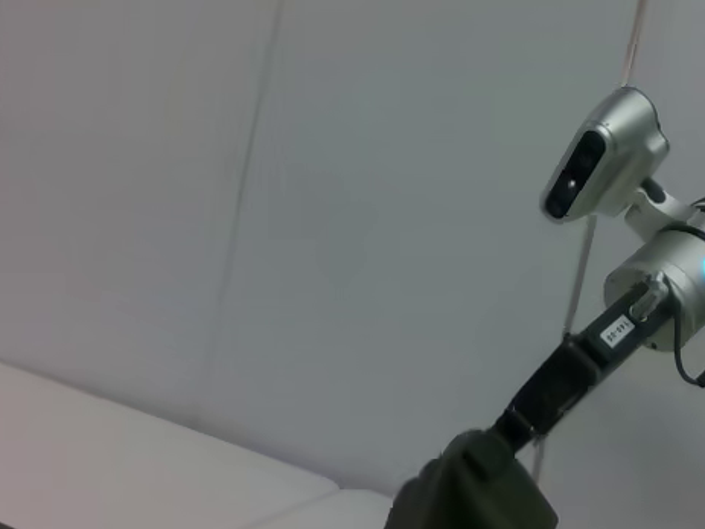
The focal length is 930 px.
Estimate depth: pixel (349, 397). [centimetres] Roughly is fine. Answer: 88 cm
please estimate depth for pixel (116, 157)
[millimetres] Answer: 997 mm
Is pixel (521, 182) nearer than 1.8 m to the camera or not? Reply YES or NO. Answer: YES
